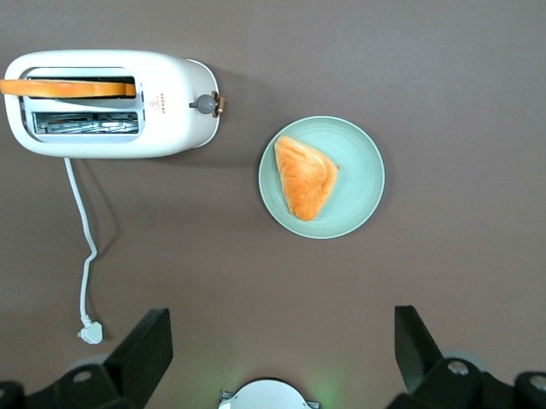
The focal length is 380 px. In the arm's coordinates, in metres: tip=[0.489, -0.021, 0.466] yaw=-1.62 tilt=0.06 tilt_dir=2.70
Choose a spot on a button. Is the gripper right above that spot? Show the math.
Button: at (203, 104)
Going straight down, the gripper lands at: (312, 156)
Offset right in the image ≈ -0.130 m
Offset up in the image ≈ 0.082 m
Image right, in the arm's axes = (cos(yaw), sin(yaw)) = (cos(-1.62), sin(-1.62)) = (-0.049, -0.999)
Image up, in the arm's axes = (-sin(yaw), cos(yaw)) = (0.999, -0.049)
Move = offset right * image right + offset up * image up = -0.130 * (-0.049, -0.999) + 0.082 * (0.999, -0.049) = (0.088, 0.126) m
New position = tip + move = (0.489, -0.021) + (0.088, 0.126) = (0.577, 0.105) m
Length of the move = sqrt(0.088^2 + 0.126^2) = 0.154 m
Lined up (within 0.02 m)? 0.154 >= 0.02, so no
